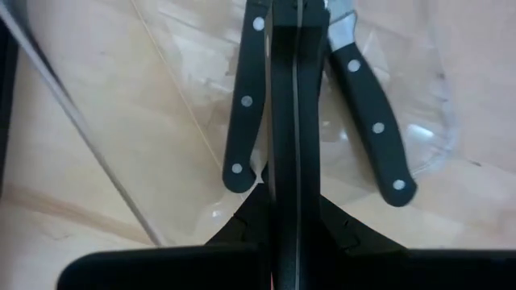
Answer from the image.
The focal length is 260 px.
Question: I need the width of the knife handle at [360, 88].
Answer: 2.1 centimetres

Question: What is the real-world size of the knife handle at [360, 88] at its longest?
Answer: 9.9 centimetres

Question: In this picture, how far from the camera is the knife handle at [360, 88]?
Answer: 14.1 centimetres

